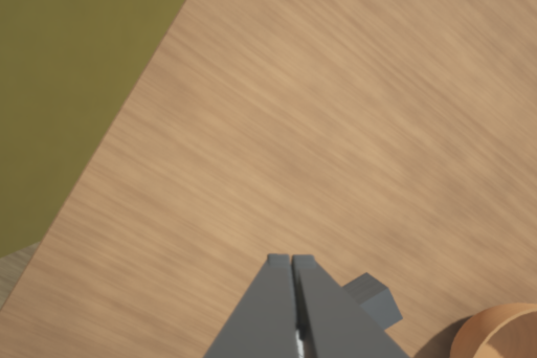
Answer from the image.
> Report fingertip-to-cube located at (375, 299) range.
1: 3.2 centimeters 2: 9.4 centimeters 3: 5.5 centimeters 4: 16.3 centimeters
4
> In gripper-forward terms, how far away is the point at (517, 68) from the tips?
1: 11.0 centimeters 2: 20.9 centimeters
2
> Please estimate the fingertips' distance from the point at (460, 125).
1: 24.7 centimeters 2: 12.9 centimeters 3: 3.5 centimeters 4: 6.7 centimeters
1
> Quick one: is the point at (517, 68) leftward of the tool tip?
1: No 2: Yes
1
